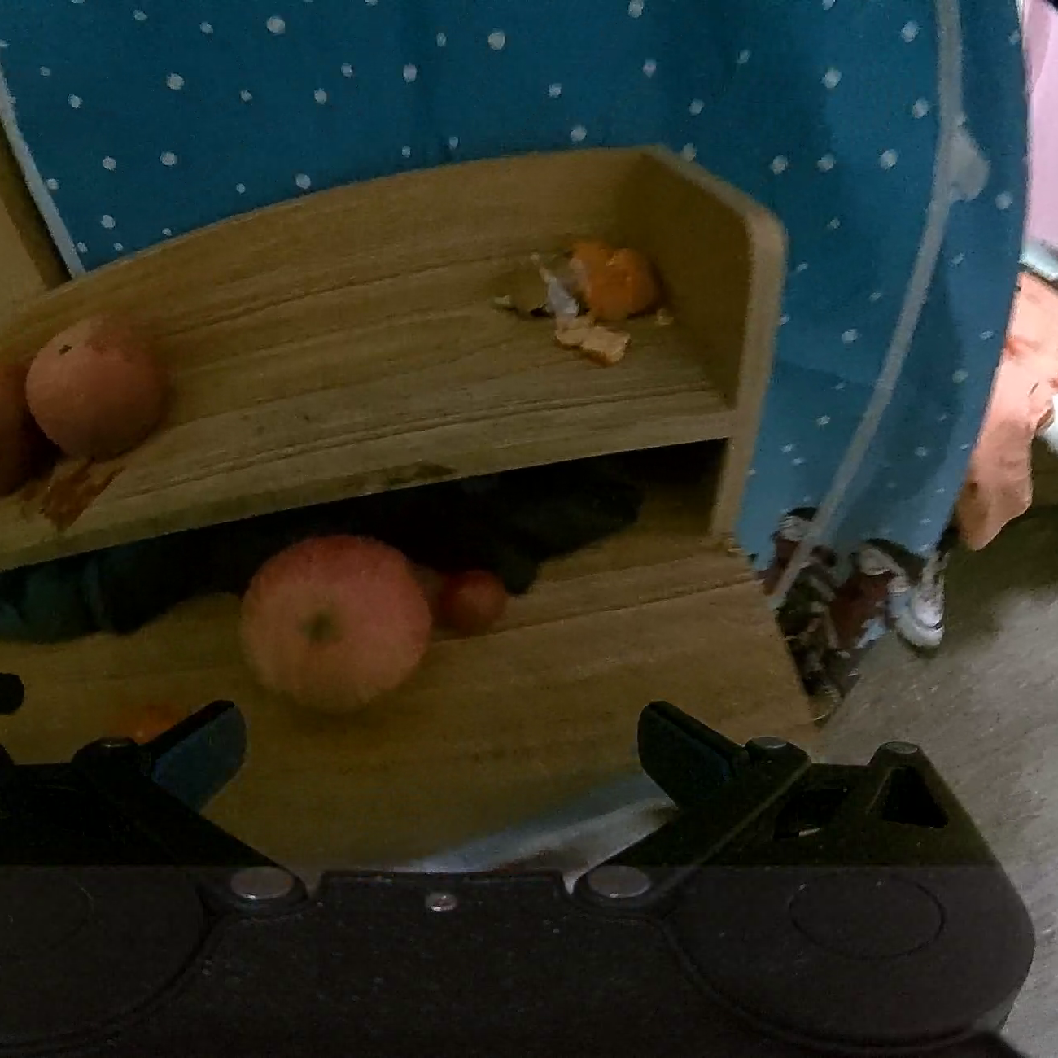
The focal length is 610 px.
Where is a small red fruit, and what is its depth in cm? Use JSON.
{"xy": [474, 601], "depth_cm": 22.8}
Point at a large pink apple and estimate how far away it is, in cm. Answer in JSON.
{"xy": [335, 623], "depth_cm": 19.0}
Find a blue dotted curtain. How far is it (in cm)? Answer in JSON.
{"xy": [435, 107], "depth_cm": 20.7}
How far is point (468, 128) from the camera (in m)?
0.216
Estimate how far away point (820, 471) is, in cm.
32.2
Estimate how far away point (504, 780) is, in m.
0.197
